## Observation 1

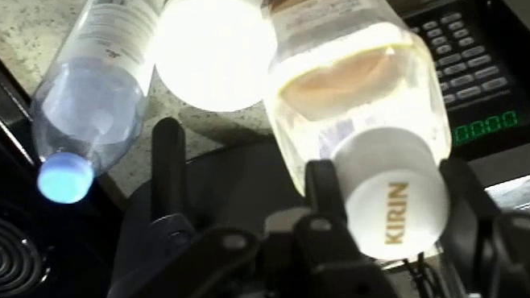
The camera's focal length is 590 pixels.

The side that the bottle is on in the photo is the right.
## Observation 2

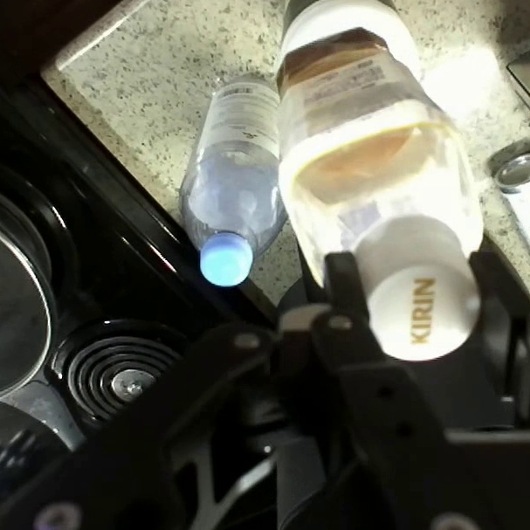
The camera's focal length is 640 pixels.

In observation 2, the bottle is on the right.
